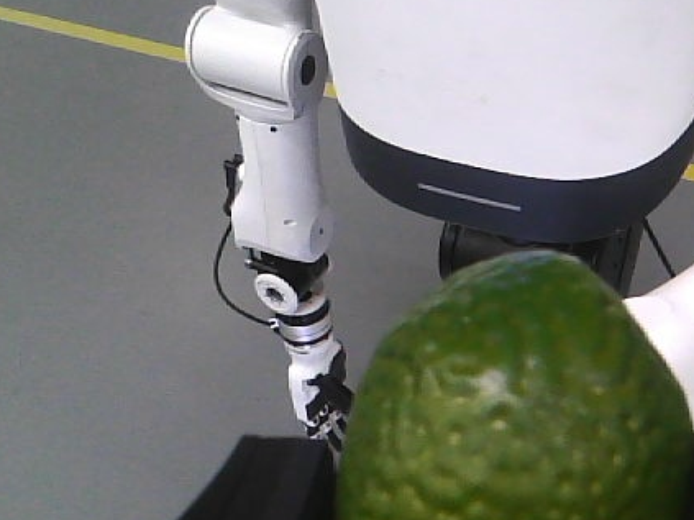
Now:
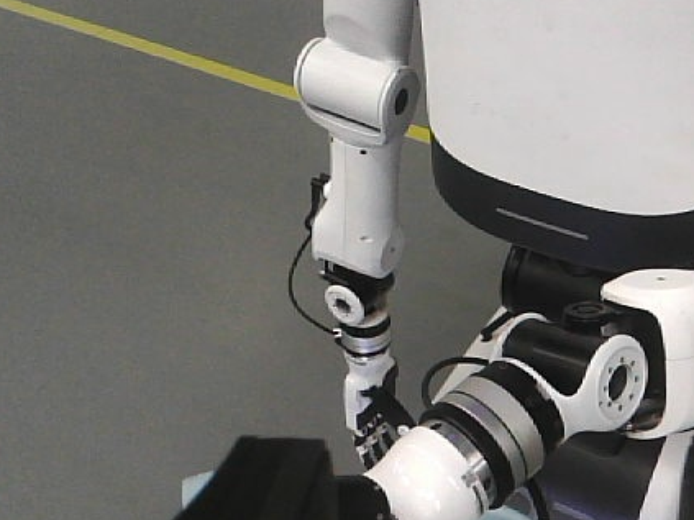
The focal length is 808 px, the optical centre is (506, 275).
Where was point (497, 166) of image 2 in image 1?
[413, 138]
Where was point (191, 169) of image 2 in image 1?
[115, 153]
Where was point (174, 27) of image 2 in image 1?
[83, 1]
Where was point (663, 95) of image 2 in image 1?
[587, 46]
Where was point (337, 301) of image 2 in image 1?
[268, 290]
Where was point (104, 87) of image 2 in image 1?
[13, 73]
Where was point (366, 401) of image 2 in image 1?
[314, 390]
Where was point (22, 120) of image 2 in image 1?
out of view
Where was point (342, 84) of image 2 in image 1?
[239, 56]
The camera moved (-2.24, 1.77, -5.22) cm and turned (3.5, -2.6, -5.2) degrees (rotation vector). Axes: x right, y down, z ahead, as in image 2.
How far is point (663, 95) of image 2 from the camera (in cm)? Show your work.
Match in image 1: (587, 46)
Lens distortion: small
Corrected for the turn = (587, 46) rotated by (-3.5, 2.6, 5.2) degrees = (641, 107)
Disparity in x = 641 - 663 = -22 px
Pixels from centre = 641 - 506 = 135 px
Depth = (focal length × move right - pixels from centre × move ahead) / disparity = (808 × (-2.24) - 135 × (-5.22)) / (-22) = (-1809.92 - (-704.7)) / (-22) = -1105.22 / (-22) = 50.2 cm
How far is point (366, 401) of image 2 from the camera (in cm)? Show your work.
Match in image 1: (314, 390)
Lens distortion: small
Corrected for the turn = (314, 390) rotated by (-3.5, 2.6, 5.2) degrees = (339, 423)
Disparity in x = 339 - 366 = -27 px
Pixels from centre = 339 - 506 = -167 px
Depth = (focal length × move right - pixels from centre × move ahead) / disparity = (808 × (-2.24) - (-167) × (-5.22)) / (-27) = (-1809.92 - 871.74) / (-27) = -2681.66 / (-27) = 99.3 cm
